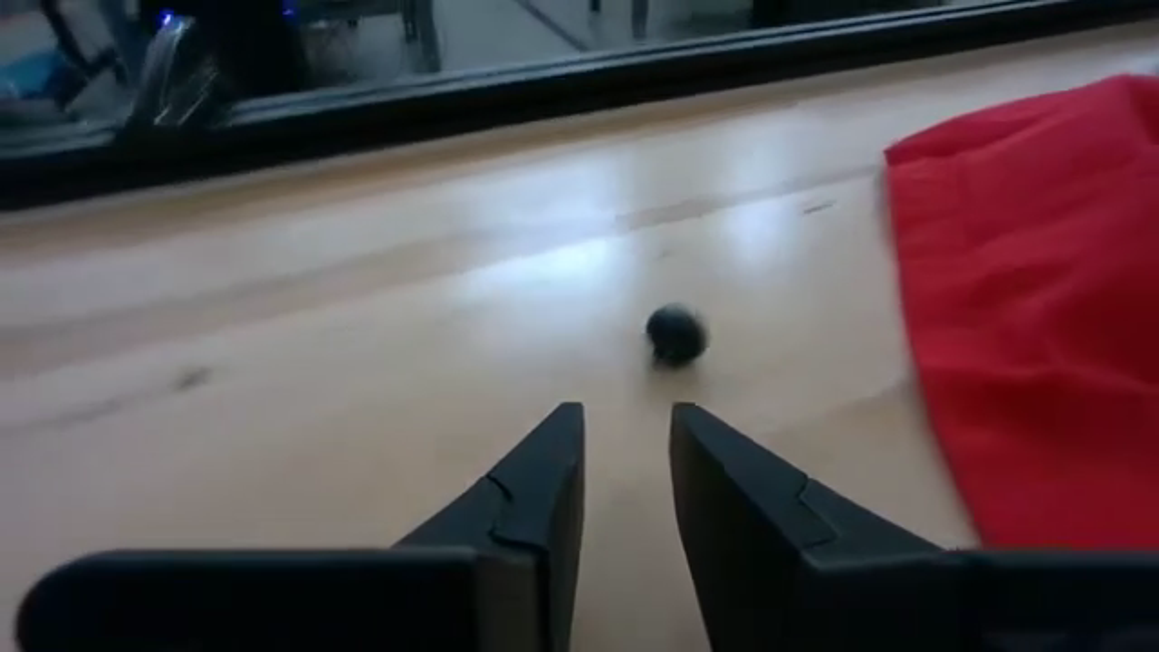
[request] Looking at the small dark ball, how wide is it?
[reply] approx. 0.5 in
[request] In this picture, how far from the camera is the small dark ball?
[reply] approx. 5.7 in
